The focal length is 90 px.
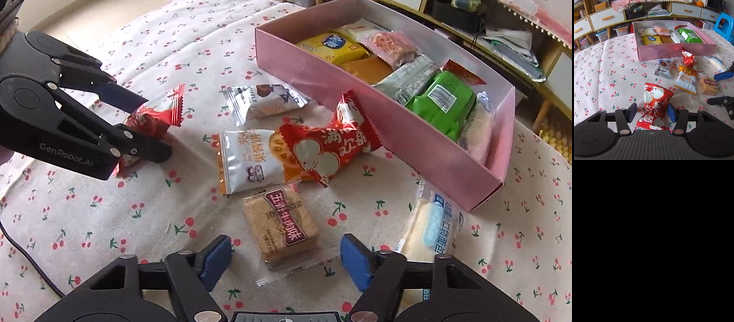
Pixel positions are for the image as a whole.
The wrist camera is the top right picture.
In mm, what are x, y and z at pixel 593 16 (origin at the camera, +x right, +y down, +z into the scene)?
(-626, -673, 620)

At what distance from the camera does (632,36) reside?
31.6cm

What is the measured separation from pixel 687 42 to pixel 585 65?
0.33 meters

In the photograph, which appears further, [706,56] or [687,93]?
[706,56]

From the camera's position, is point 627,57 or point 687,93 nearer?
point 687,93

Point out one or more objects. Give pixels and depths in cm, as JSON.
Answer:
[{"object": "cherry-print cloth", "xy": [600, 69], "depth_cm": 22.1}, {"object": "pink box", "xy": [672, 51], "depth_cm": 22.6}, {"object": "red snack packet", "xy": [656, 104], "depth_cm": 13.2}]

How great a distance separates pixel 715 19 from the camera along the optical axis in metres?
0.98

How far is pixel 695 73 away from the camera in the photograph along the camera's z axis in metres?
0.20

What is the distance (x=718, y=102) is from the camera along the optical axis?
136 mm

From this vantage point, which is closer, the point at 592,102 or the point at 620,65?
the point at 592,102

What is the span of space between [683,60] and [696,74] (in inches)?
2.02

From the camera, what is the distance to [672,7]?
0.81 m

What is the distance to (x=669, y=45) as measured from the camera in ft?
0.68

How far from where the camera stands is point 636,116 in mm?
152

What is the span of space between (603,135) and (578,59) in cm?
34.9

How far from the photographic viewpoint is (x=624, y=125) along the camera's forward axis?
6.6 centimetres

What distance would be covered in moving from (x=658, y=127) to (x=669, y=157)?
93mm

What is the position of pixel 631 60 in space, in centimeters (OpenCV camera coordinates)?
(-5.8, -5.1, 23.4)
